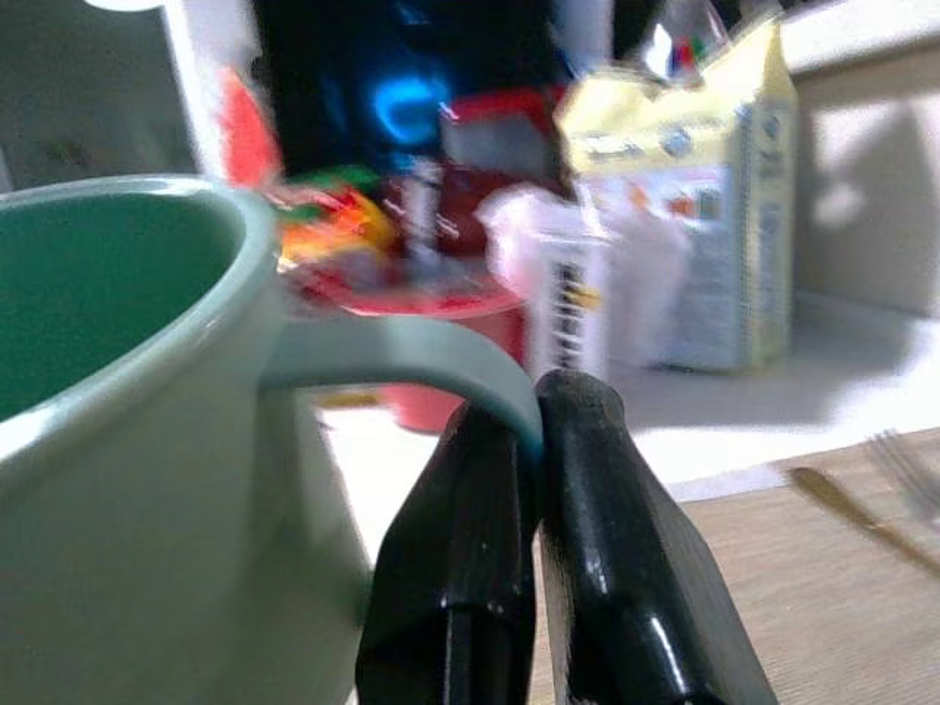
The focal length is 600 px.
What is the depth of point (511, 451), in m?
0.072
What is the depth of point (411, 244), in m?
0.457
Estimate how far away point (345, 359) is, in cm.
7.4
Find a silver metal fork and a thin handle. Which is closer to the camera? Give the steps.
Silver metal fork: at (899, 461), depth ≈ 27.4 cm
Thin handle: at (376, 353), depth ≈ 7.4 cm
Depths: 7.4 < 27.4
Answer: thin handle
